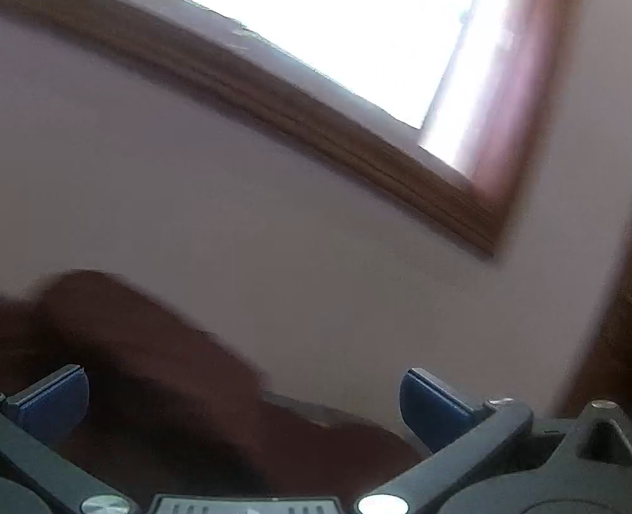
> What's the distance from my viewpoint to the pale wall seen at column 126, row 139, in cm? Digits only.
51.3
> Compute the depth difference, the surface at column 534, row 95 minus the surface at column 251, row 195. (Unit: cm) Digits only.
20.8
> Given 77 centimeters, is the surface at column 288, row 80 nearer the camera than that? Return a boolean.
true
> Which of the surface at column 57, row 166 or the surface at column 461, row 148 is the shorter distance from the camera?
surface at column 57, row 166
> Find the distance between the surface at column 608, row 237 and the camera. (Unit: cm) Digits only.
99.4
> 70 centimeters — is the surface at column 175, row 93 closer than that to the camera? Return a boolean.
true
